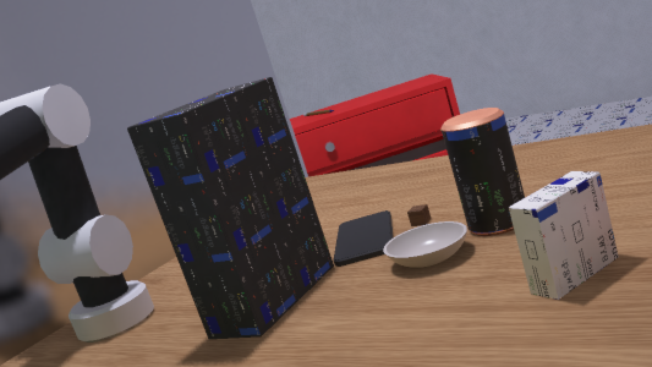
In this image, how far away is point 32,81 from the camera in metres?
0.902

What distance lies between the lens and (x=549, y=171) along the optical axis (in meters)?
0.881

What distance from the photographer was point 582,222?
56.6 cm

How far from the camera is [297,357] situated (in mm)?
605

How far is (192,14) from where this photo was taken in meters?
1.130

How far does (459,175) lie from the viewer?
0.730 m

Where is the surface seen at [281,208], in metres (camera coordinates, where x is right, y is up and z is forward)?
(-0.044, -0.025, 0.729)

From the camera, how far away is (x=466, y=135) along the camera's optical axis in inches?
27.75

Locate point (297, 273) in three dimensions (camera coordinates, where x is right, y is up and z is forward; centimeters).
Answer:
(-2.8, -9.2, 73.5)

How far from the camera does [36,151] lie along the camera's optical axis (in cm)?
74.3

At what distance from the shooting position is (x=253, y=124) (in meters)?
0.710
